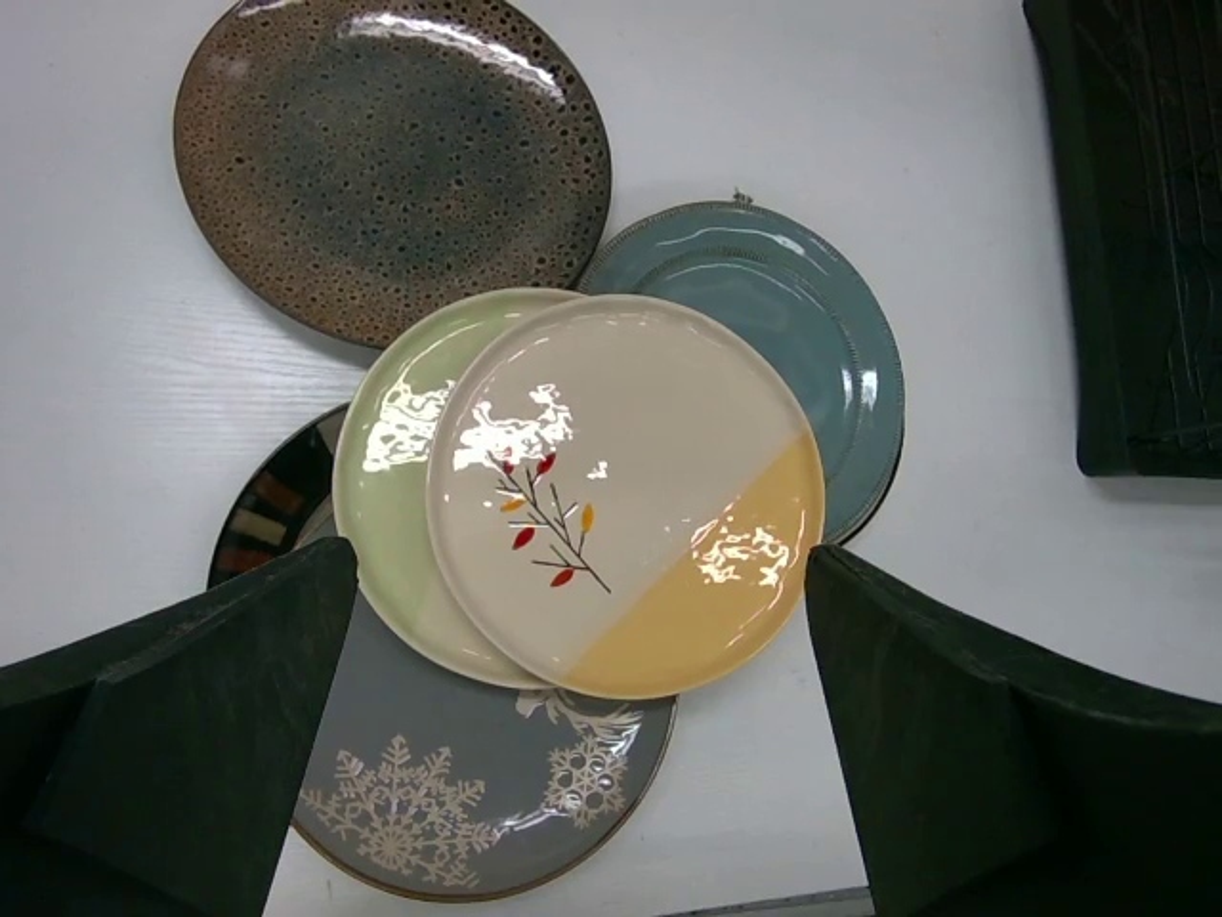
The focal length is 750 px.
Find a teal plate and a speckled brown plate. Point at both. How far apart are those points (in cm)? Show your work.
Teal plate: at (736, 262), depth ≈ 46.6 cm
Speckled brown plate: at (392, 161), depth ≈ 43.7 cm
Difference in the image plane ≈ 21.4 cm
Depth difference = 46.6 - 43.7 = 2.9 cm
Straight-line distance = sqrt(difference in the image plane^2 + depth difference^2) = sqrt(21.4^2 + 2.9^2) = 21.6 cm
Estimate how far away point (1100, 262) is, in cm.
53.2
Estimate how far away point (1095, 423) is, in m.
0.53
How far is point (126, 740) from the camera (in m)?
0.08
